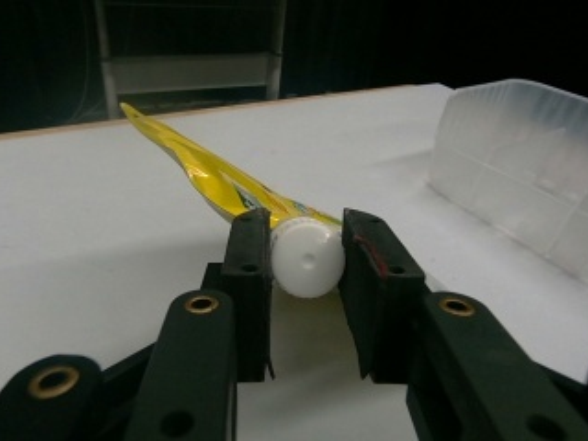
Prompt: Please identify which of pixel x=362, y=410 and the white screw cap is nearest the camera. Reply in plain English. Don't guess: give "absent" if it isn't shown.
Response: Pixel x=362, y=410 and the white screw cap differ in depth, and the closer of them is the white screw cap.

